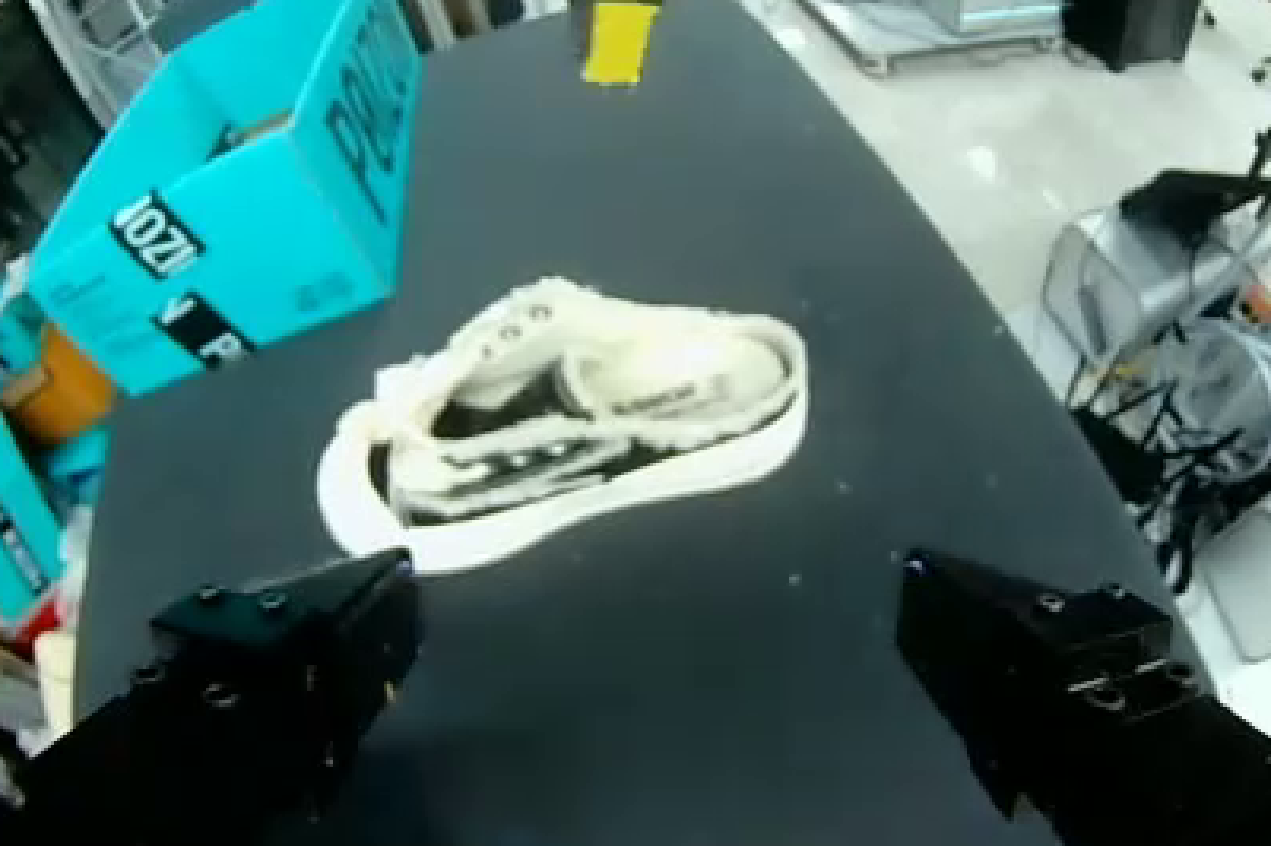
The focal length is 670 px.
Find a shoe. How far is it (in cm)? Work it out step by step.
Pixel: (578, 403)
Edge pixels: (520, 290), (589, 514)
Span in pixels = sqrt((589 - 520)^2 + (514 - 290)^2) = 234 px
Physical span: about 11.4 cm
Distance from the camera = focal length * physical span / span in pixels = 670 * 11.4 / 234 = 32.6 cm
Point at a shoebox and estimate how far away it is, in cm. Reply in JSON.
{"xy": [232, 217], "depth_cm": 36.9}
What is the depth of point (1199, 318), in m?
0.76
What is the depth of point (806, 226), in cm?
43.6
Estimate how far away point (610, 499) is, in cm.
32.1
